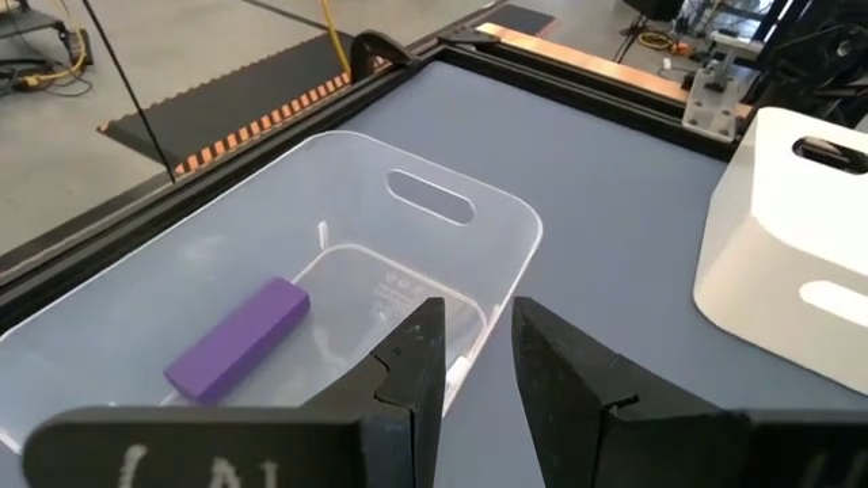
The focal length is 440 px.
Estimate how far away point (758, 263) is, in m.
0.244
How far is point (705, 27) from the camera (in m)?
3.186
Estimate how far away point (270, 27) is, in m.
2.552
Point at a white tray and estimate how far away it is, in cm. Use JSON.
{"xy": [800, 244], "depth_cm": 22.6}
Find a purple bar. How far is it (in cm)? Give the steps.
Location: (240, 336)
Endpoints: (222, 320), (259, 363)
Size in pixels = √((259 - 222)² + (363 - 320)²) = 57 px
Real size ≈ 2.9 cm
Distance = focal length · real size / size in pixels = 440 · 2.9 / 57 = 22.4 cm
